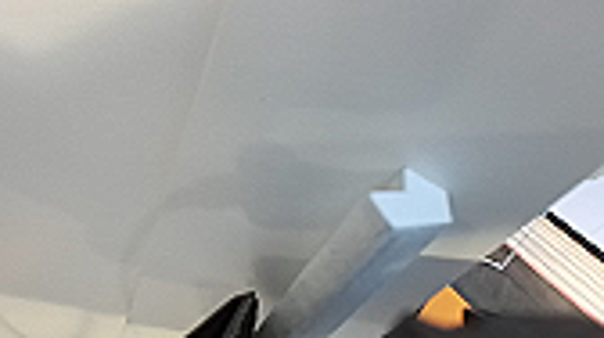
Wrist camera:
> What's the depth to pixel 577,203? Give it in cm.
It's roughly 323.2 centimetres from the lens.
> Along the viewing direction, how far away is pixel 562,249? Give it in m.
Close to 2.977 metres.
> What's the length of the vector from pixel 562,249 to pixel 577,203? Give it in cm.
Around 60.3 centimetres, point to point.
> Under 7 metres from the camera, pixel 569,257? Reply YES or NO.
YES
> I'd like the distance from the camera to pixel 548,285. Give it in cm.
Depth: 237.6 centimetres.
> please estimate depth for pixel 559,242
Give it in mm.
Roughly 3066 millimetres.
